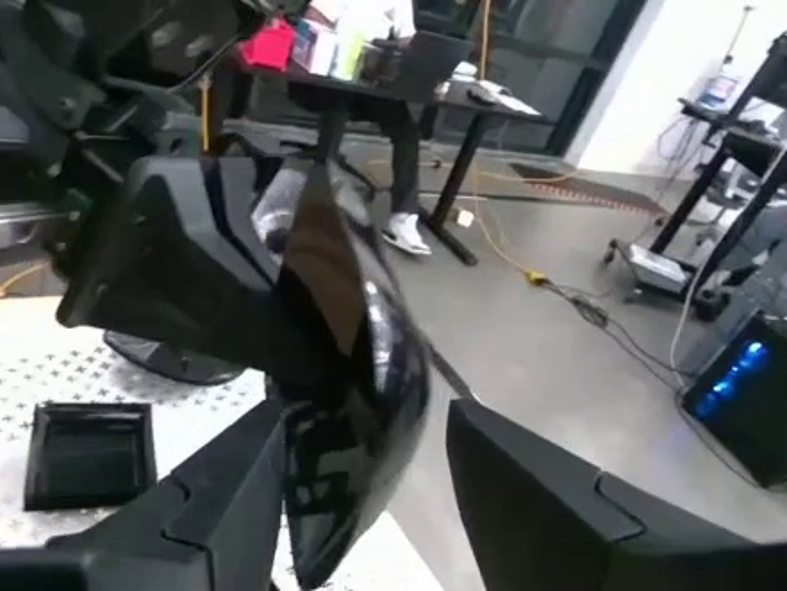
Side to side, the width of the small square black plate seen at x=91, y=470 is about 6 cm.
